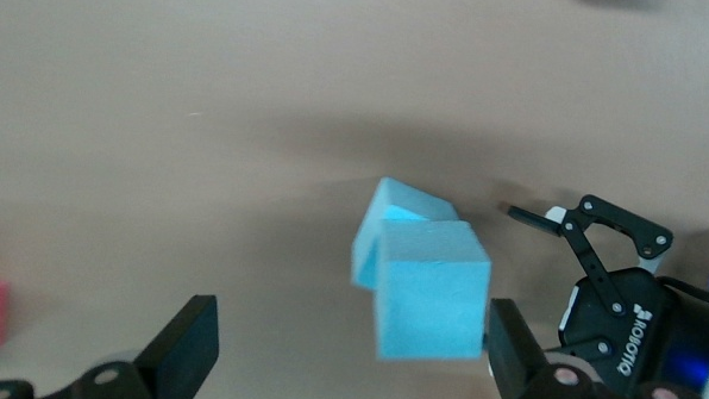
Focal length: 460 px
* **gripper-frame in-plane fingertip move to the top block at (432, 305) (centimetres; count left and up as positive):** (-4, -4)
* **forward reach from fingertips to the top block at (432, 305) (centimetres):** 8
